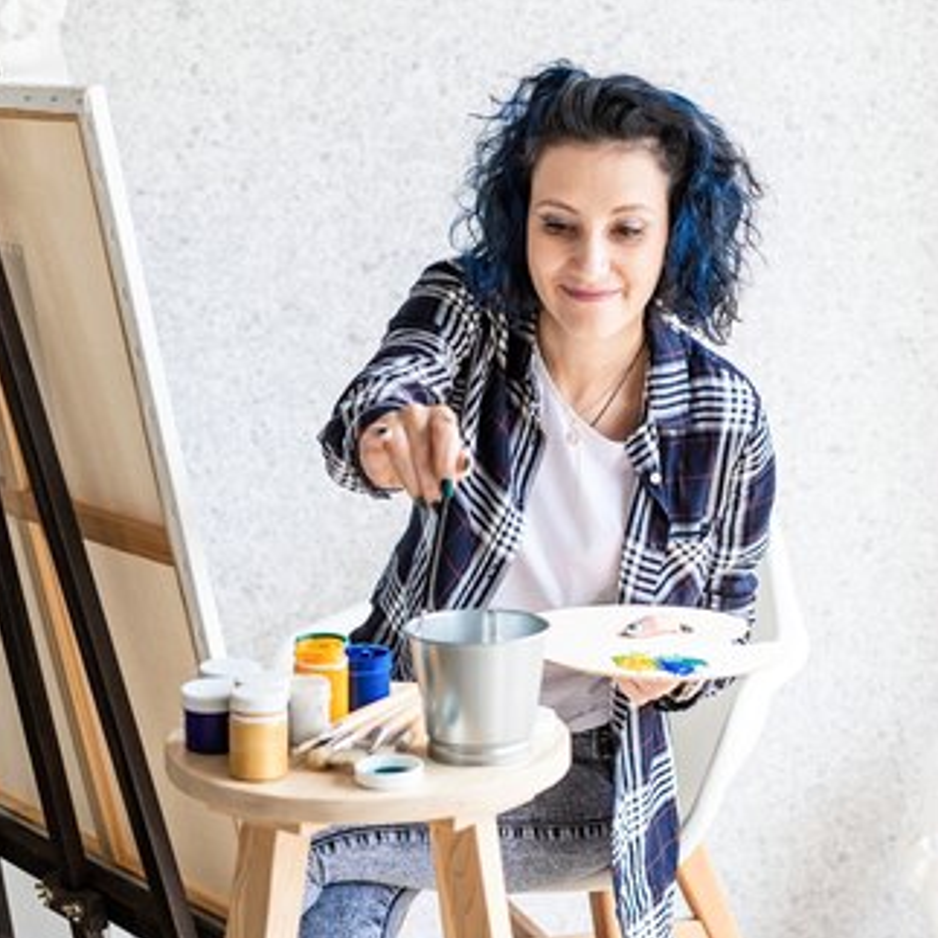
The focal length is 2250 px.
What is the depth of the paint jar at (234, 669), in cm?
162.7
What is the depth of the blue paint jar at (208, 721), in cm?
156.5
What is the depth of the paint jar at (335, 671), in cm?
161.2
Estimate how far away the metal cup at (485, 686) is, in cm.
153.3
